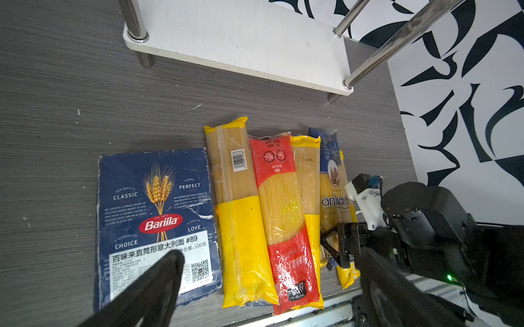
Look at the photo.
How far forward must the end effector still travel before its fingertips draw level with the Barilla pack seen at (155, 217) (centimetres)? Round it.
12 centimetres ahead.

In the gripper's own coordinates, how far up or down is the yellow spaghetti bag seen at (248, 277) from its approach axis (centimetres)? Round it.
Move the gripper 19 centimetres down.

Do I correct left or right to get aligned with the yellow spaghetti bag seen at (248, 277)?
Left, judging by the image.

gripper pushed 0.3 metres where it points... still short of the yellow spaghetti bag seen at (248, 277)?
No.

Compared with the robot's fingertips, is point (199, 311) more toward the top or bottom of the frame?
Point (199, 311) is closer to the bottom edge than the robot's fingertips.

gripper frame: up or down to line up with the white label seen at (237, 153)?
For pointing at the white label seen at (237, 153), the required vertical shift in the gripper's frame is down.

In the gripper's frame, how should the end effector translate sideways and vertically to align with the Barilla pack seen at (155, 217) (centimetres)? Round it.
Move the gripper 15 centimetres left and 9 centimetres down.

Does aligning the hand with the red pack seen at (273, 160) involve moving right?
Yes.

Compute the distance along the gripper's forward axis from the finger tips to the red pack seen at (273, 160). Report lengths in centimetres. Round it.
25 centimetres ahead.

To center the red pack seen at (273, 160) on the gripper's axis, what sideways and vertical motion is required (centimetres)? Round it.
The alignment correction needed for the red pack seen at (273, 160) in gripper coordinates is 1 centimetre right and 8 centimetres down.

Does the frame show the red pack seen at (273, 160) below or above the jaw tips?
In the frame, the red pack seen at (273, 160) is above the jaw tips.

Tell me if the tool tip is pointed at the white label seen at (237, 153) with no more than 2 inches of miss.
No.

